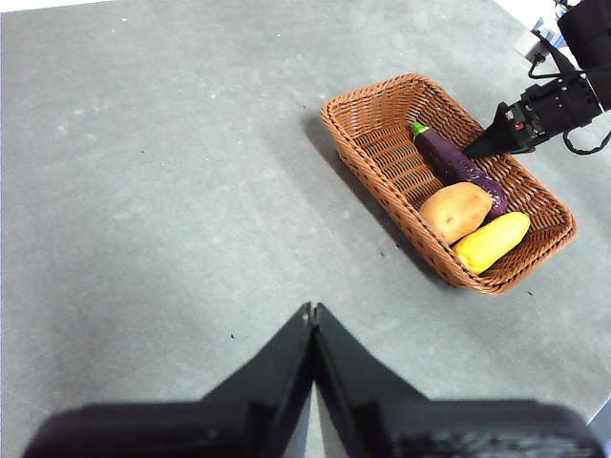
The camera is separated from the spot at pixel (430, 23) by 82.2 cm.
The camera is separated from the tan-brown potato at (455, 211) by 47.1 cm.
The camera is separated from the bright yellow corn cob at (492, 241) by 46.0 cm.
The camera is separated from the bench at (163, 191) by 47.2 cm.
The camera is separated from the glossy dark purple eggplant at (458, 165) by 53.2 cm.
